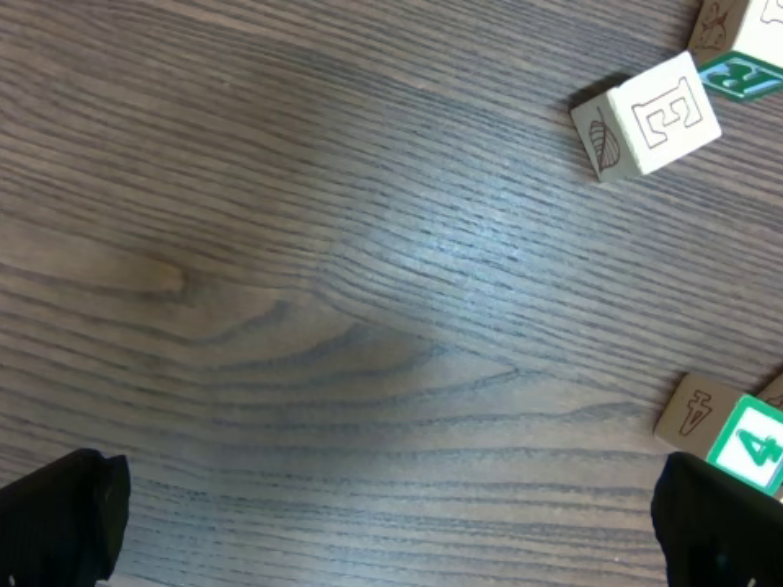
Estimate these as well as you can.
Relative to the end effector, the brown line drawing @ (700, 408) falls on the right.
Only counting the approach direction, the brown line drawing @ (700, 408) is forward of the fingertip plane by 9 cm.
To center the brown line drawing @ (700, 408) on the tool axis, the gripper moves 12 cm right and 5 cm down.
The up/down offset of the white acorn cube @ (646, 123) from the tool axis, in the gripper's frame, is 5 cm up.
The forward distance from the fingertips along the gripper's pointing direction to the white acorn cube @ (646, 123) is 11 cm.
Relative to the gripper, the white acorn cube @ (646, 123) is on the right.
